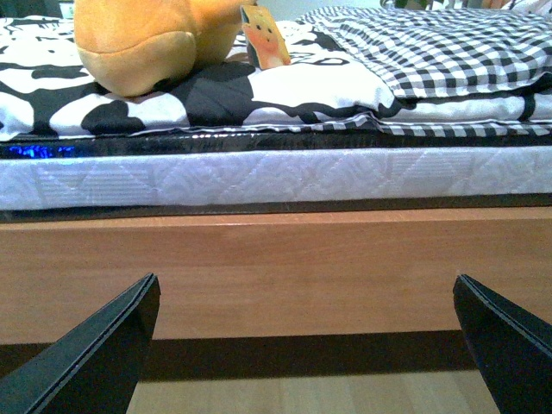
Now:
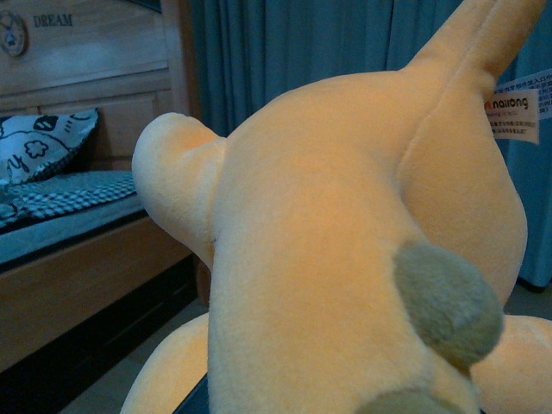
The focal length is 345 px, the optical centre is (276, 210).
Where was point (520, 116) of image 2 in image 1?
out of view
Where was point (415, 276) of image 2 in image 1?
moved
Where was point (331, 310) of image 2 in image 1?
moved
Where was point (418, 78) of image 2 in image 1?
out of view
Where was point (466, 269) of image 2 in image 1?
moved
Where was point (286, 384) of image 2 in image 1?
moved
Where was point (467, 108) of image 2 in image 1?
out of view
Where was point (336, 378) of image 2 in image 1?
moved
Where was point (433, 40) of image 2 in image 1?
out of view
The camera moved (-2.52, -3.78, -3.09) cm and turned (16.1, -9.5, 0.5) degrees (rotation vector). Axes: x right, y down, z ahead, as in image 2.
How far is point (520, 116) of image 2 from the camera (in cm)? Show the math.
Match in image 1: out of view, so can't triangulate
Depth: about 13.8 cm
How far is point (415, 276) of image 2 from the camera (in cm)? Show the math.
Match in image 1: it moved, so can't triangulate
Depth: about 6.2 cm
